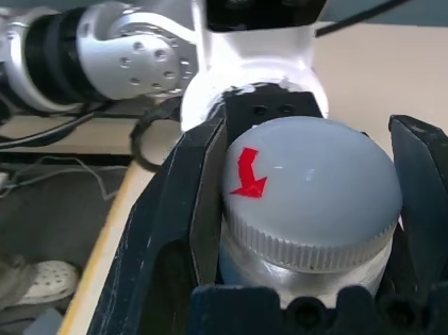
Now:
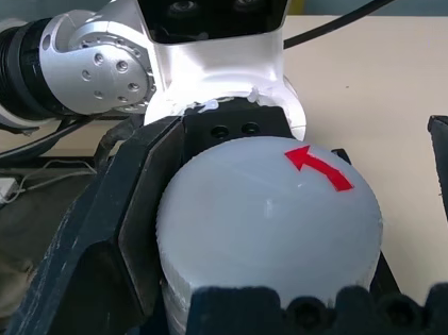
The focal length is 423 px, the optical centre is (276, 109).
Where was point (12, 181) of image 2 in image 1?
[3, 176]
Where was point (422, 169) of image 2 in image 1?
hidden
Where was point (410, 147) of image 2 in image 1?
hidden
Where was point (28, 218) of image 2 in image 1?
[18, 214]
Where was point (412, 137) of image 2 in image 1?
hidden
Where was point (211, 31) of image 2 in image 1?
[252, 23]
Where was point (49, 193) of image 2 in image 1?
[40, 189]
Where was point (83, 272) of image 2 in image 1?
on the gripper
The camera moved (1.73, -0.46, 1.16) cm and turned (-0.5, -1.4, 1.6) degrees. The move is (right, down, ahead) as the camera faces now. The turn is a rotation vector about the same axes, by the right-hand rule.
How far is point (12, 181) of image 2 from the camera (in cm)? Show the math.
Same point in image 1: (3, 176)
Lens distortion: small
Without the rotation = (3, 176) rotated by (0.5, 1.4, -1.6) degrees = (20, 179)
Shift in x = 20 - 12 = 8 px, too small to triangulate
Depth by eye ≈ 127.2 cm
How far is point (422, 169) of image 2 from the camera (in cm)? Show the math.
Same point in image 1: hidden, so can't triangulate
Depth by eye ≈ 38.7 cm
